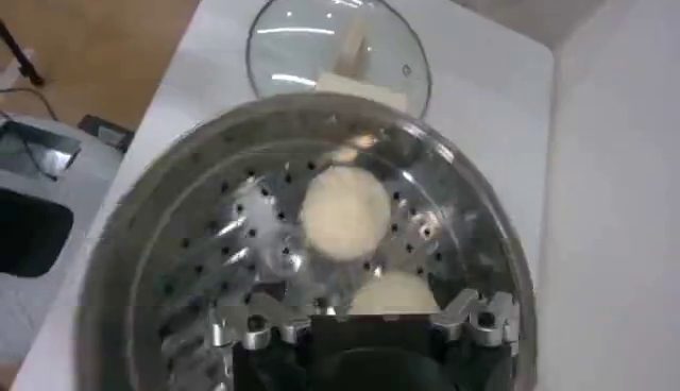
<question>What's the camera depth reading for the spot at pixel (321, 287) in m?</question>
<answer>0.288</answer>
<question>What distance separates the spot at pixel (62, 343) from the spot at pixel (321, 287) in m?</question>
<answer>0.293</answer>
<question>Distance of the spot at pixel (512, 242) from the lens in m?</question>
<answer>0.258</answer>
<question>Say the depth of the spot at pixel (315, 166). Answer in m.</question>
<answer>0.311</answer>
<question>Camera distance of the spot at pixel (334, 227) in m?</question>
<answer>0.262</answer>
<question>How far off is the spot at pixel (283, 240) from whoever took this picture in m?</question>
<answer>0.288</answer>
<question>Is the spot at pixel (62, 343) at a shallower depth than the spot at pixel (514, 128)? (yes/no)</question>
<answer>Yes.</answer>
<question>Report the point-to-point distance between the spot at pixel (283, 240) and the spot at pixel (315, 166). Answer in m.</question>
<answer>0.072</answer>
